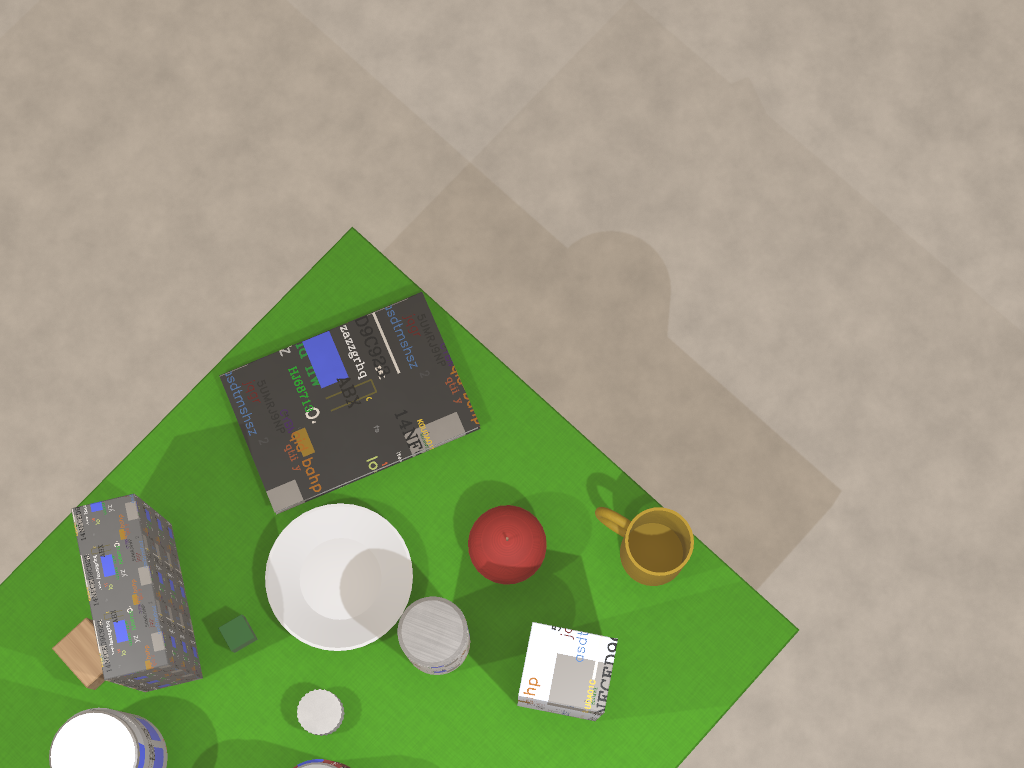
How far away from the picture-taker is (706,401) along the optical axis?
2576 mm

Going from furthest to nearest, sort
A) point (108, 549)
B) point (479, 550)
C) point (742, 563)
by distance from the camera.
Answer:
1. point (742, 563)
2. point (479, 550)
3. point (108, 549)

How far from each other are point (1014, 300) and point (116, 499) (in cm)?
138.8

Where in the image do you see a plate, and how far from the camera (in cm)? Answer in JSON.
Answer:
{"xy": [339, 577], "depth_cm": 190.6}

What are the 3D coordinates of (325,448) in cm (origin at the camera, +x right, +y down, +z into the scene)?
(-18.9, 6.5, 192.3)

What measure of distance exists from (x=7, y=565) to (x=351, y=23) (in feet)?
2.926

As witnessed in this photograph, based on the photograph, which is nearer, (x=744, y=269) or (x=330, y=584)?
(x=330, y=584)

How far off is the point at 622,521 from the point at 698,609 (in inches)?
5.37

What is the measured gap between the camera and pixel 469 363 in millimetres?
1957

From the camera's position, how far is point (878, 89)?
2673 mm

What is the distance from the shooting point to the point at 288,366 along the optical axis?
1.941 m

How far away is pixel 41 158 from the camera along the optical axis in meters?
2.651

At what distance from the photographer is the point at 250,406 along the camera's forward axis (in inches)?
76.06

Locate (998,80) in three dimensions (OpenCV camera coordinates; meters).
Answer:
(0.687, -0.429, 2.676)

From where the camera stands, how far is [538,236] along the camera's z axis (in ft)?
8.618

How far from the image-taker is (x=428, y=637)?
5.825ft

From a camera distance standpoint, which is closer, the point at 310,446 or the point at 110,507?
the point at 110,507

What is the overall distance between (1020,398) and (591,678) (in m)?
1.101

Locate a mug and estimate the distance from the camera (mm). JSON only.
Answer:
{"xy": [651, 543], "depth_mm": 1913}
